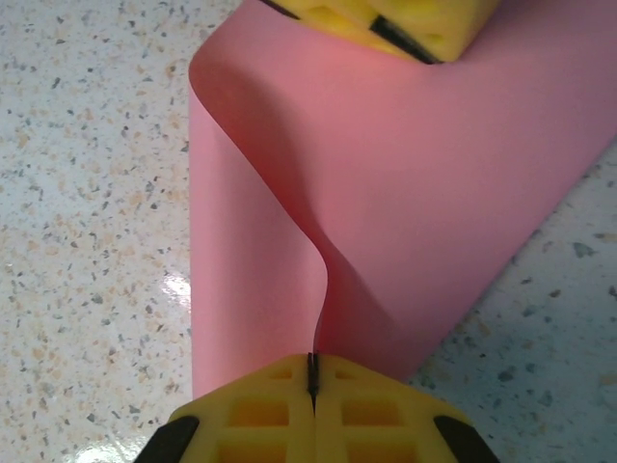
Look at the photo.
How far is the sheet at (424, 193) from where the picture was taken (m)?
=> 0.092 m.
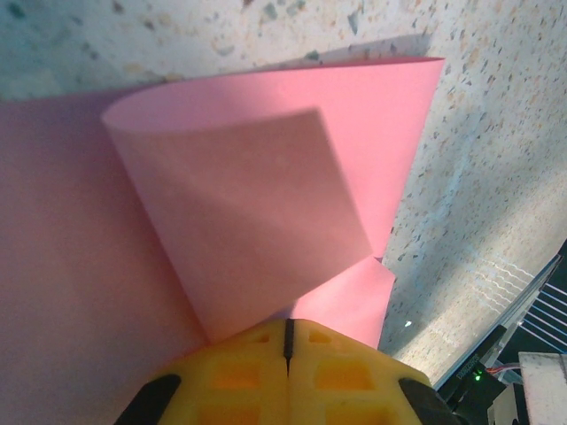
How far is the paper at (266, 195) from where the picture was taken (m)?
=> 0.065 m.
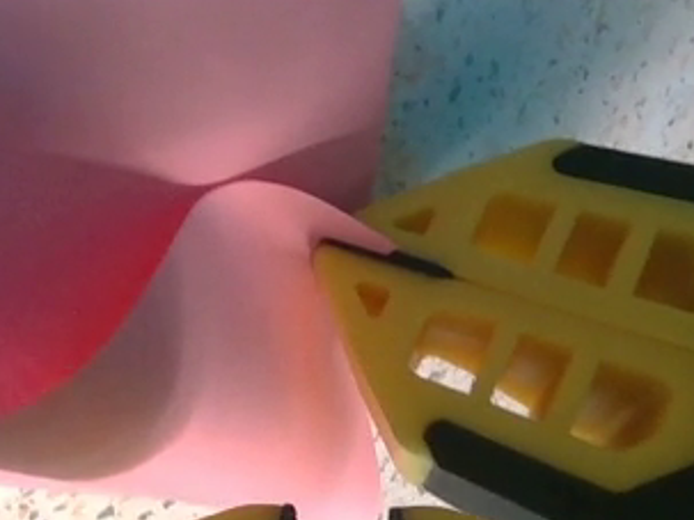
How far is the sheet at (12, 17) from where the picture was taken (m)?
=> 0.090 m.
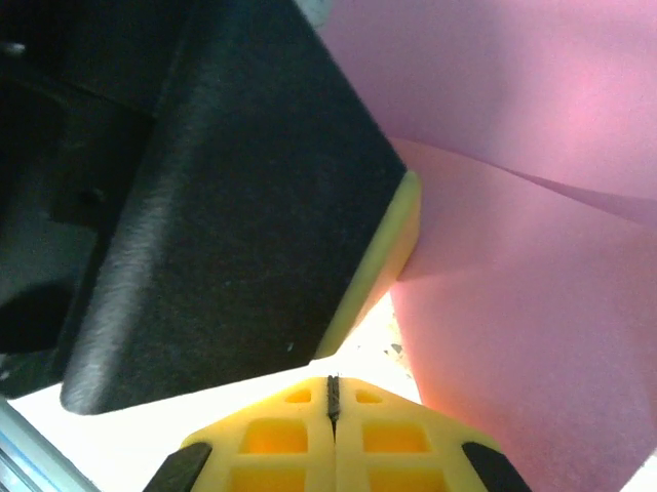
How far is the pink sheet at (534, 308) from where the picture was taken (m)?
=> 0.089 m.
